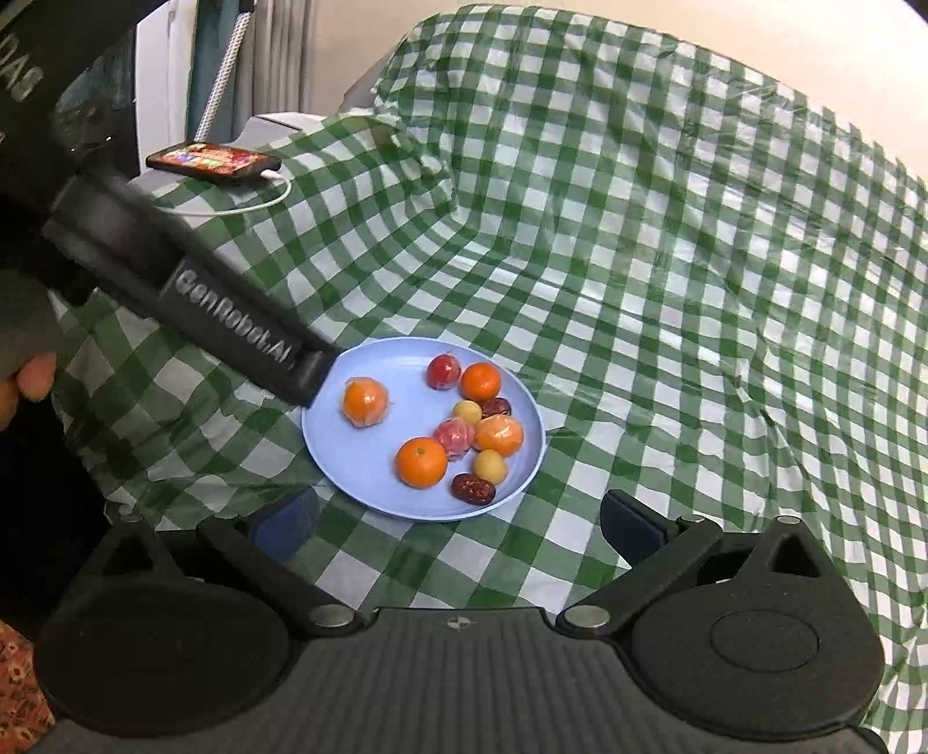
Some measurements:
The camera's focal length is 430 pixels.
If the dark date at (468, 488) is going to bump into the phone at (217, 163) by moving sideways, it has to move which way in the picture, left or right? left
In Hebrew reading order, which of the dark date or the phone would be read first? the dark date
